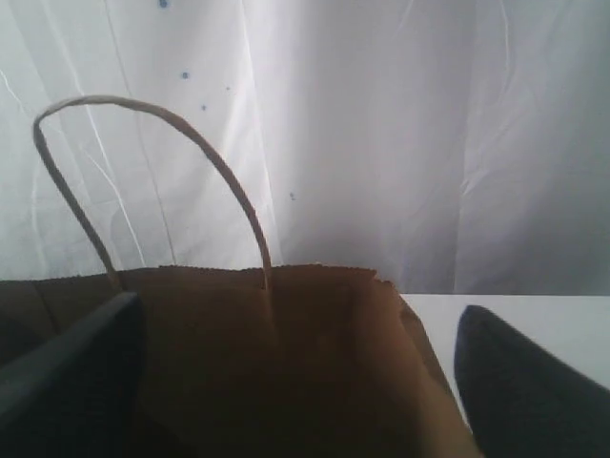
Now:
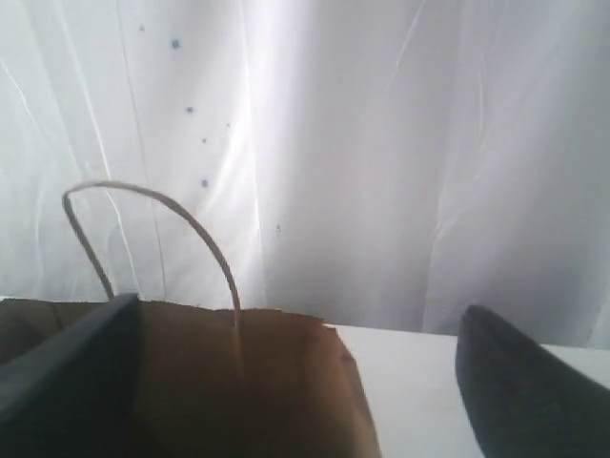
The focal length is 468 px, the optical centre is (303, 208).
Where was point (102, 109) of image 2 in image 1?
[89, 81]
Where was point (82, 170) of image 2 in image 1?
[75, 152]
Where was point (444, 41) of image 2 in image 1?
out of view
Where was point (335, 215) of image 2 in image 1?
[352, 177]
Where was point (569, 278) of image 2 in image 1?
[609, 224]
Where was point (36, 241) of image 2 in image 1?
[36, 233]
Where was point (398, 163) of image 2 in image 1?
[419, 113]
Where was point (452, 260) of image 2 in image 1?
[481, 215]
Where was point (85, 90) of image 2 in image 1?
[68, 61]
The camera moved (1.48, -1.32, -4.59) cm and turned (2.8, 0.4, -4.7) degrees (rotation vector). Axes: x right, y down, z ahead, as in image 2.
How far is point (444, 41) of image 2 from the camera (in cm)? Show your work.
In image 1: out of view, so can't triangulate
Estimated depth: about 48.6 cm
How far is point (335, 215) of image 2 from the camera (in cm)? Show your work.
In image 1: (352, 177)
Lens distortion: small
Without the rotation = (352, 177) rotated by (-2.8, -0.4, 4.7) degrees = (350, 204)
Disparity in x = 350 - 335 = 15 px
Pixels from centre = 350 - 303 = 47 px
Depth = (focal length * move right - pixels from centre * move ahead) / disparity = (468 * 1.48 - 47 * (-4.59)) / 15 = (692.64 - (-215.73)) / 15 = 908.37 / 15 = 60.6 cm
